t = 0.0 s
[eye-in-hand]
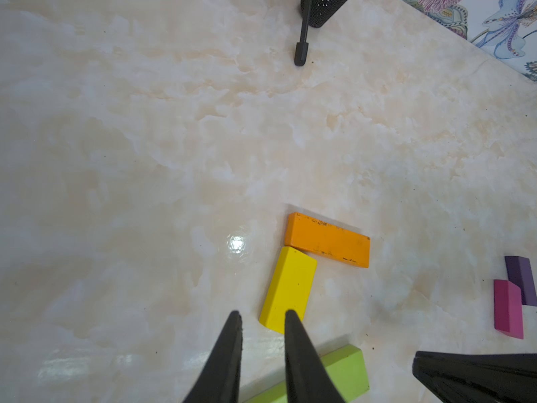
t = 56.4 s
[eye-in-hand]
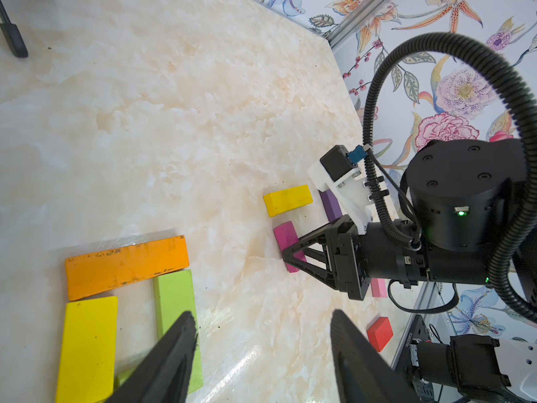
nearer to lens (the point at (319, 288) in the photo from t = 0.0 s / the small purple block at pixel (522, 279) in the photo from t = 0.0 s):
the point at (319, 288) in the photo from t = 0.0 s
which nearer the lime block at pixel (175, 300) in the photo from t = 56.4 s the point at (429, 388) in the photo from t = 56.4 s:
the lime block at pixel (175, 300) in the photo from t = 56.4 s
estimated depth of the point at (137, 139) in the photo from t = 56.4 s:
225 mm
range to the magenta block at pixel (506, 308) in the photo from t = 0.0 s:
290 mm
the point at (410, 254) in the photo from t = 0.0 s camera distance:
263 mm
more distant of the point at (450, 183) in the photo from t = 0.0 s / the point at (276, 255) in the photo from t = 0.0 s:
the point at (450, 183) in the photo from t = 0.0 s
